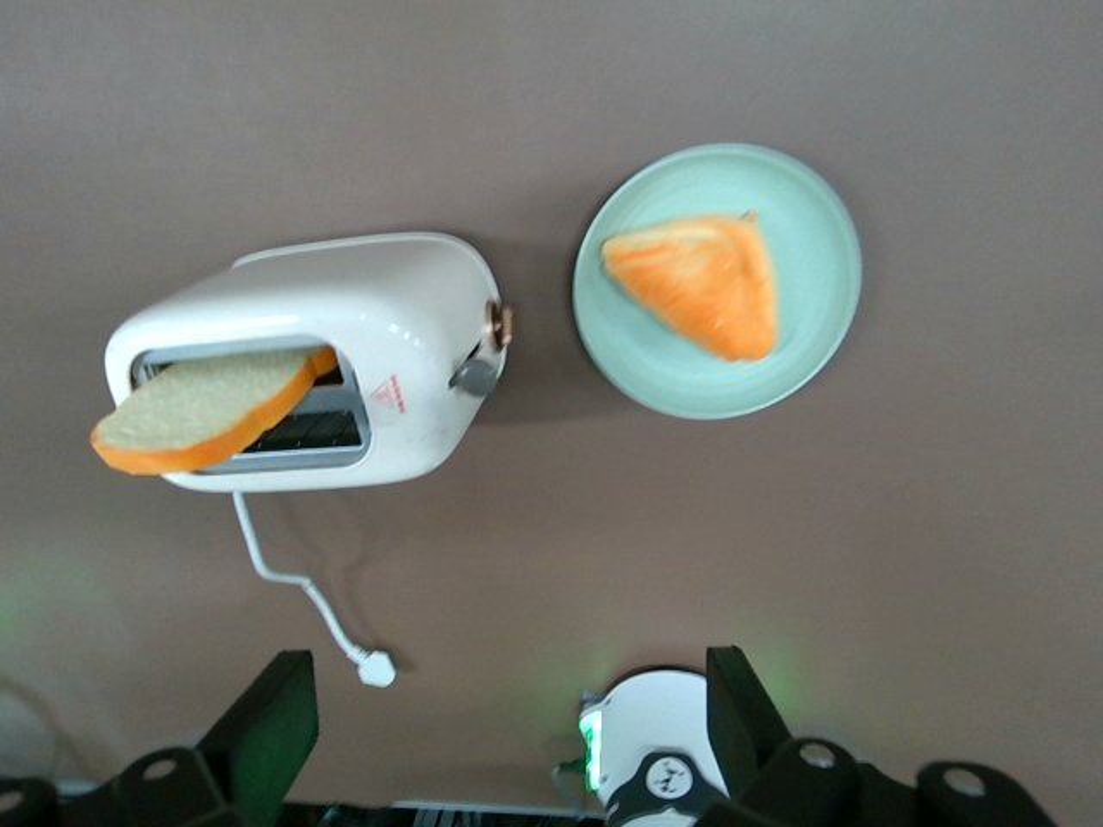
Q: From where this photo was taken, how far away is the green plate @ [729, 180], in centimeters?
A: 45.5 centimeters.
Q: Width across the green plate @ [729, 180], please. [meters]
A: Maybe 0.201 meters.
